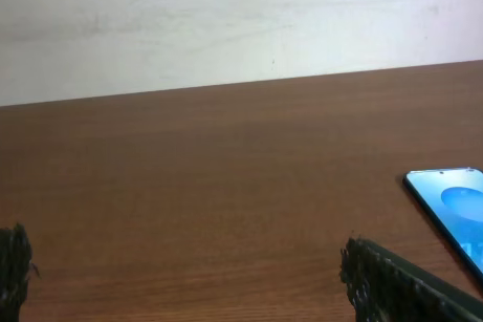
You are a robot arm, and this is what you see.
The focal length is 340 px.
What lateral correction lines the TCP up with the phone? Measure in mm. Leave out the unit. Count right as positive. +254
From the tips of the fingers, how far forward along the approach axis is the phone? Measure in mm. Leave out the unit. 165
